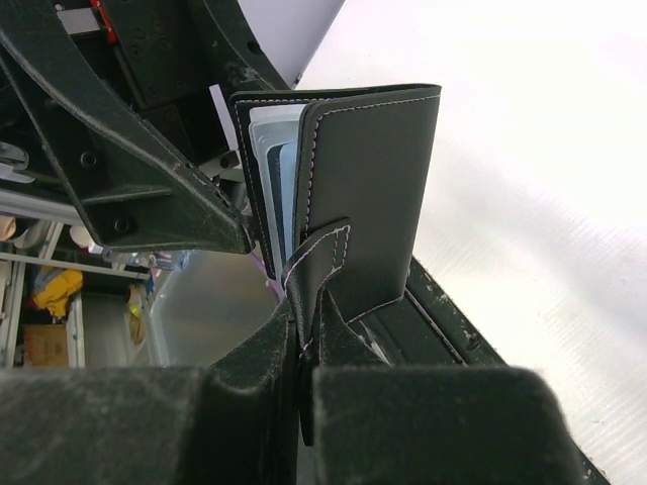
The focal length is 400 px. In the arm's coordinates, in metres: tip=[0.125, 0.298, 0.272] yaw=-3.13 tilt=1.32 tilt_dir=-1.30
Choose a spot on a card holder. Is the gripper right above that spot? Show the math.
Card holder: pixel (365, 141)
Where the gripper would land: (547, 340)
Error right in the image ~ 0.048 m (measured parallel to the ground, though from here the point appears left of the landing spot)
Error up in the image ~ 0.034 m
Image right, in the arm's axes = (cos(yaw), sin(yaw)) = (cos(-3.13), sin(-3.13)) = (-1.000, -0.012)
Image up, in the arm's axes = (-sin(yaw), cos(yaw)) = (0.012, -1.000)
Move = error right * image right + error up * image up = 0.048 * (-1.000, -0.012) + 0.034 * (0.012, -1.000) = (-0.048, -0.035) m
Goal = tip + move = (0.125, 0.298) + (-0.048, -0.035) = (0.077, 0.263) m
Distance to move = sqrt((-0.048)**2 + (-0.035)**2) = 0.059 m
Lined up (within 0.02 m)? 0.059 >= 0.02, so no
